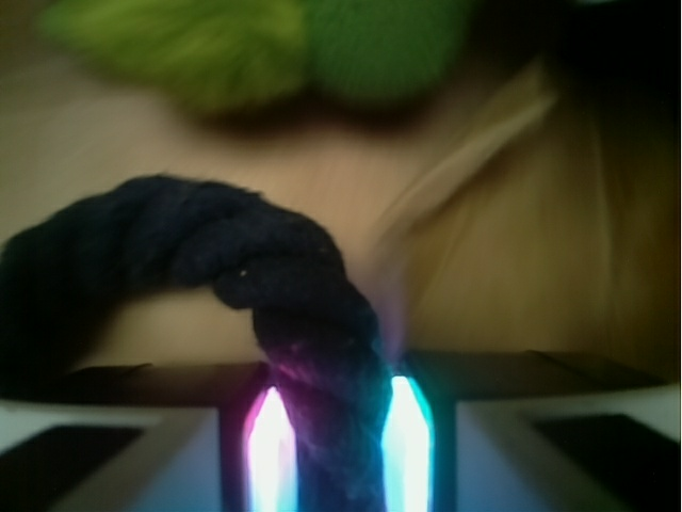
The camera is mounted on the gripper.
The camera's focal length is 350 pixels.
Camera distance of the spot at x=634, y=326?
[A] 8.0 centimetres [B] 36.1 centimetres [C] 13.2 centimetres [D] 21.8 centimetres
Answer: [A]
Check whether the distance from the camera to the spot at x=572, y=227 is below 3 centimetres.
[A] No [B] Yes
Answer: [A]
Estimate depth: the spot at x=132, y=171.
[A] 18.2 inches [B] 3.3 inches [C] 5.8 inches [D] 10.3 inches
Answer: [B]
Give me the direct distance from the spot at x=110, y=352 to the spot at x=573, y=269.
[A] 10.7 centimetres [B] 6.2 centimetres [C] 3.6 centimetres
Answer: [A]
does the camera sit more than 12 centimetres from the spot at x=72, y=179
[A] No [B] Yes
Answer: [A]
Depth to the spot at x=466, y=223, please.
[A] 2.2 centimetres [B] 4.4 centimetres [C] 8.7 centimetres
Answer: [C]
